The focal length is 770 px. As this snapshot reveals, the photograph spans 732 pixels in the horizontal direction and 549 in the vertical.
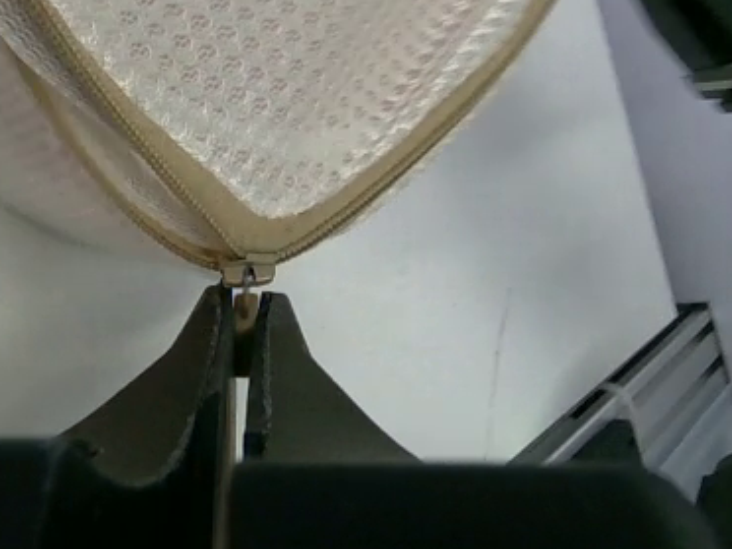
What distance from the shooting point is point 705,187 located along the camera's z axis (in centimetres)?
63.1

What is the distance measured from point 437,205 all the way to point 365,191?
26.9cm

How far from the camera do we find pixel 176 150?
127mm

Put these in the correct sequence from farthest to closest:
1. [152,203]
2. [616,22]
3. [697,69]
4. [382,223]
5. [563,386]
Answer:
[616,22] > [563,386] > [382,223] > [697,69] > [152,203]

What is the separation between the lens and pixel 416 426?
37.8cm

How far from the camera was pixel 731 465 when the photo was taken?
1.265ft

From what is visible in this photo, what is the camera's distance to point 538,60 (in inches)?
20.10

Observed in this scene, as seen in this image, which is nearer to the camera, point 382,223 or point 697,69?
point 697,69

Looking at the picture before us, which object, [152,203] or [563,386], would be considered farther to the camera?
[563,386]

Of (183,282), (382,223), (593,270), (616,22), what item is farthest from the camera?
(616,22)

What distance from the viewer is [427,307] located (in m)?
0.395

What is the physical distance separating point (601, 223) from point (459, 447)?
0.224 metres

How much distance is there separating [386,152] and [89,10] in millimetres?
61

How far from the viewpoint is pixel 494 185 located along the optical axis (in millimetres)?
455

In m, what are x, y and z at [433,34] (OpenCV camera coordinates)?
(0.014, -0.051, 0.162)

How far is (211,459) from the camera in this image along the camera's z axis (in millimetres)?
75

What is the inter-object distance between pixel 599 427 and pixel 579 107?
0.706ft

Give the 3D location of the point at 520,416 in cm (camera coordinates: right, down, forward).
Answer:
(8.5, 7.8, 44.7)

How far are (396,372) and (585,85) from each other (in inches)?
11.63

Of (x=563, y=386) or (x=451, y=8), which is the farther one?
(x=563, y=386)

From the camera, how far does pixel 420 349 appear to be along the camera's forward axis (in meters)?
0.387

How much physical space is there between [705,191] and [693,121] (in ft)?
0.187

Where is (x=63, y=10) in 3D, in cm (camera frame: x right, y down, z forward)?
(-4.9, -4.3, 11.8)
